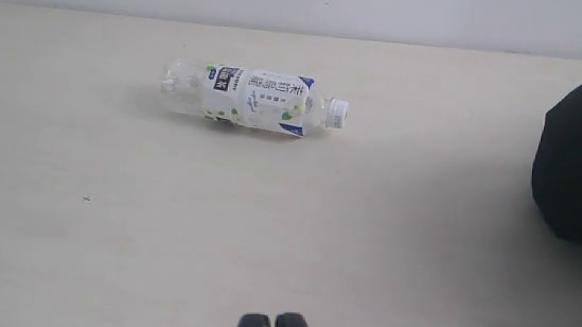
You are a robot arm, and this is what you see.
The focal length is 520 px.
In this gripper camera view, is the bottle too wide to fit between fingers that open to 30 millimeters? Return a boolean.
True

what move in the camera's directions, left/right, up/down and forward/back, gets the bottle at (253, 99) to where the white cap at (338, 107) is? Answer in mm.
90 millimeters to the right, then 10 millimeters down, then 4 millimeters back

